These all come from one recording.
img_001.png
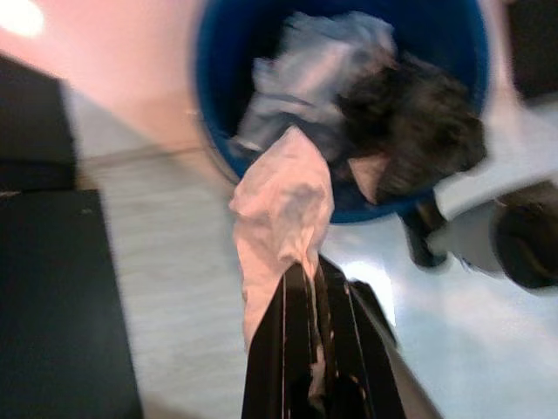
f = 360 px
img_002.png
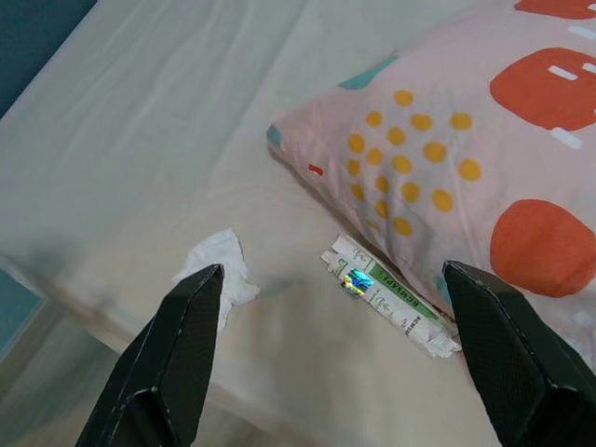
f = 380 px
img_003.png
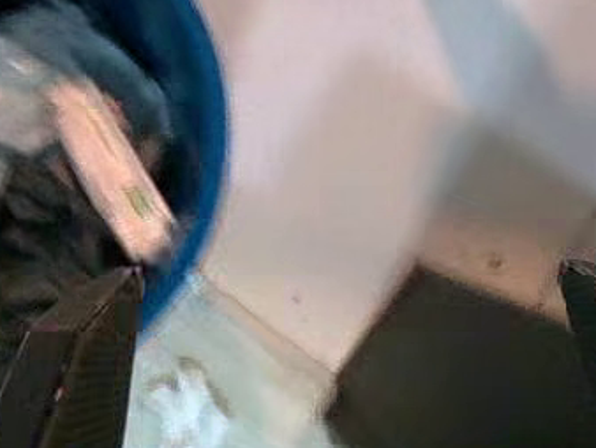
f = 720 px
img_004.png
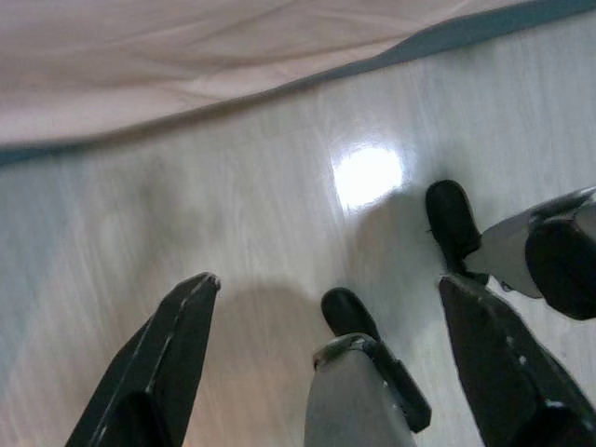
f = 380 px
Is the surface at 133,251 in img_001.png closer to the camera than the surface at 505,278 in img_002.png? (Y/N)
N

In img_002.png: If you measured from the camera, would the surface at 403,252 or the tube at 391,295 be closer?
surface at 403,252

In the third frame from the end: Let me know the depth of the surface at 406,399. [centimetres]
29.8

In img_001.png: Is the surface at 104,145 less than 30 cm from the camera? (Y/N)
N

